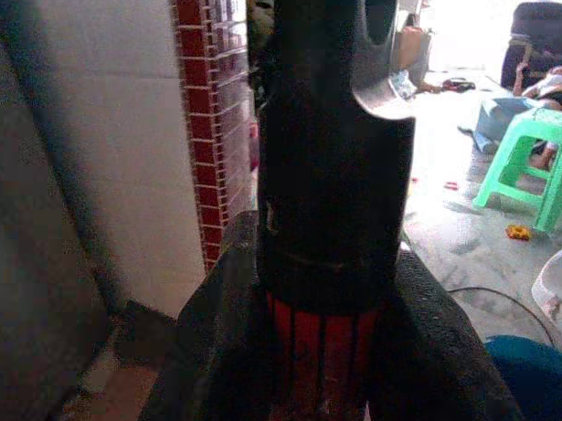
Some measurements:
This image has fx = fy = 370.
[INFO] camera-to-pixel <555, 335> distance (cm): 100.7
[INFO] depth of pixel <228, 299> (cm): 6.1
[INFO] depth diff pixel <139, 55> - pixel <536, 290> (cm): -47.0
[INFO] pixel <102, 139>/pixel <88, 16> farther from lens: pixel <102, 139>
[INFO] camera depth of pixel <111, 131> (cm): 75.3
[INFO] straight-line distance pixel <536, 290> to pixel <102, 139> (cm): 125.2
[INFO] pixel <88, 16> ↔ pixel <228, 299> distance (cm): 74.6
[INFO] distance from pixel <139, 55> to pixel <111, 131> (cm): 18.2
